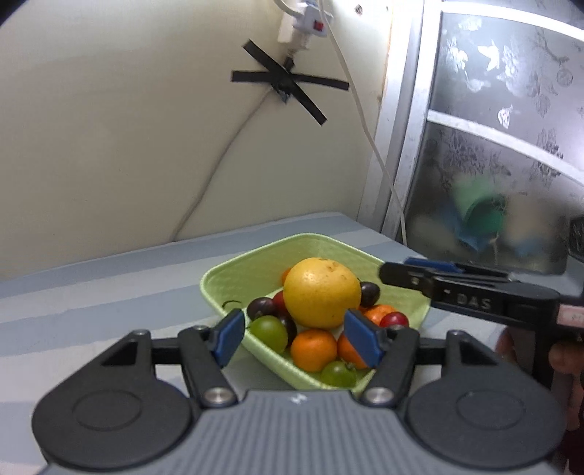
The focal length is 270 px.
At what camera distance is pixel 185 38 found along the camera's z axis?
26.3 cm

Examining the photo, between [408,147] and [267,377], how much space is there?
0.53m

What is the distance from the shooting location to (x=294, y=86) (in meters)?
0.39

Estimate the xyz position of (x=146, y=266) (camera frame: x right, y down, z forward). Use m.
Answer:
(-0.204, 0.021, 0.326)

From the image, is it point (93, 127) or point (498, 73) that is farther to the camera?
point (498, 73)

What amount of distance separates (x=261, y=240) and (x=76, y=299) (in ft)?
0.94

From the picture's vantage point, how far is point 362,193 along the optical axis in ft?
2.01

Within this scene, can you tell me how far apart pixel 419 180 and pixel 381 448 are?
0.59m

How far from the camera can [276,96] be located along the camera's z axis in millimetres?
386

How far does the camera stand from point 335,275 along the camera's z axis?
21.7 centimetres

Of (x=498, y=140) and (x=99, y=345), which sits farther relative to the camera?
(x=498, y=140)

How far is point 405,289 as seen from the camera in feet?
0.87

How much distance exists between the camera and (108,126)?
0.27m

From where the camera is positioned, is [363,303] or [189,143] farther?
[189,143]

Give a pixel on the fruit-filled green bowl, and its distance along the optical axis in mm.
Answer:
(233, 272), 259 mm

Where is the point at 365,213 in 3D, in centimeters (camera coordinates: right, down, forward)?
(15.6, -8.6, 62.6)

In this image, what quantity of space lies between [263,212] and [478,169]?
42.3cm

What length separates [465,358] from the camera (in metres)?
0.08
